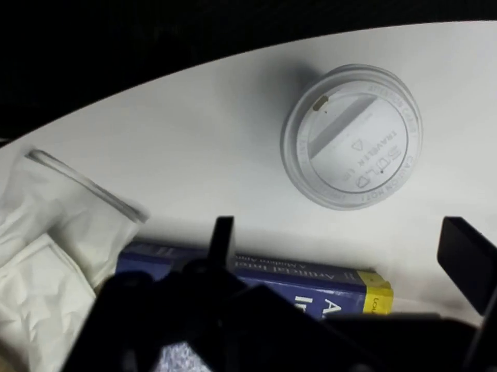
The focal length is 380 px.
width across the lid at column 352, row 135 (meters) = 0.08
